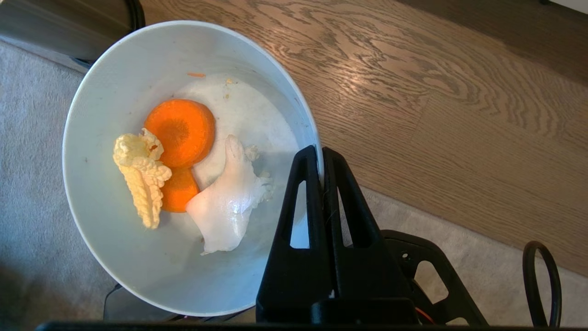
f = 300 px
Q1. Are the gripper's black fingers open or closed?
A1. Closed, or very nearly so.

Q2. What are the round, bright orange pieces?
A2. They look like slices of carrot.

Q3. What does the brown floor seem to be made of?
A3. It seems to be made of wood, or something with a wood-grain look.

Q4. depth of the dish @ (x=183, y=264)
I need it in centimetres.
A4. approximately 14.9 cm

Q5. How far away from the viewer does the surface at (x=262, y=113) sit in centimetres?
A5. approximately 15.5 cm

